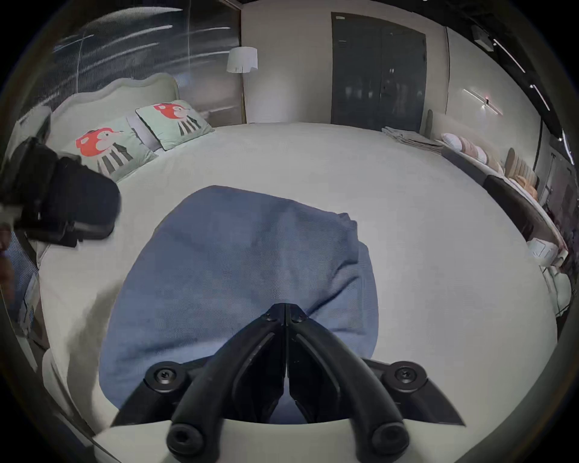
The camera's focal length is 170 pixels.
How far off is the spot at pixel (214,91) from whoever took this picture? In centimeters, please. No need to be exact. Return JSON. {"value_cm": 149}
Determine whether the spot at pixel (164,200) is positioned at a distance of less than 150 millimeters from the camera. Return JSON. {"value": false}
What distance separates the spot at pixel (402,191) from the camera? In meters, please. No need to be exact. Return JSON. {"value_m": 0.27}
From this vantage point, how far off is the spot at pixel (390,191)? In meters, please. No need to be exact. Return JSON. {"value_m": 0.26}
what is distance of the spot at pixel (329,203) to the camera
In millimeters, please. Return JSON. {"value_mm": 234}
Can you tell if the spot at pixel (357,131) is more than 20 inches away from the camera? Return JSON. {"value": true}
